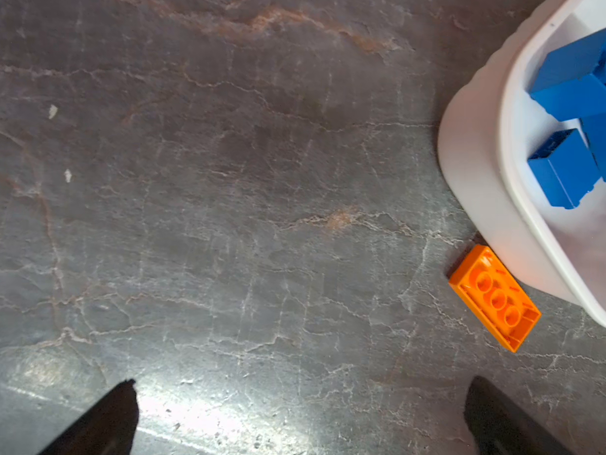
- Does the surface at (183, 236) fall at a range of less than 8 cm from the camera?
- No
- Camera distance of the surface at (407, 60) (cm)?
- 20.2 cm.
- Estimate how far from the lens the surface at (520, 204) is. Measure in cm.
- Roughly 15.3 cm.
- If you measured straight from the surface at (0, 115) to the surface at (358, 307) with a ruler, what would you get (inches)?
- I'd say 8.1 in.
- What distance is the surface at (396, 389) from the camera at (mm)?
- Somewhere near 220 mm.
